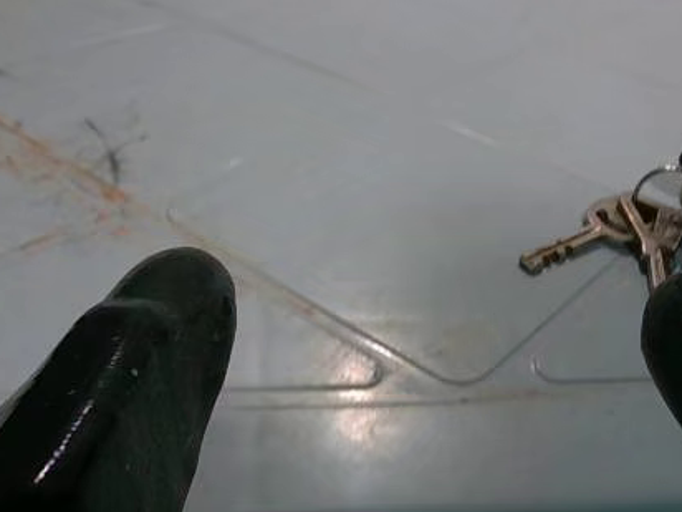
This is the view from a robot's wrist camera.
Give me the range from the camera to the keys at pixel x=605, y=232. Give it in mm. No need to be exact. 209 millimeters
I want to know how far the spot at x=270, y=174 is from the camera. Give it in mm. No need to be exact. 229 millimeters
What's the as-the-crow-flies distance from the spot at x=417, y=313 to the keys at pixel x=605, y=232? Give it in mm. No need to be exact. 73 millimeters
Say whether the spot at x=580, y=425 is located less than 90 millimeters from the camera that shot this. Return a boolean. false
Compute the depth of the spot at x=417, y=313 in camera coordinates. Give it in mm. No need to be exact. 182 millimeters
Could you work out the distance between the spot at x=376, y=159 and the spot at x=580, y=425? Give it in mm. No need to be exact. 121 millimeters
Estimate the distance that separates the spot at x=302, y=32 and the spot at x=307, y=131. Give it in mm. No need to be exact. 96 millimeters
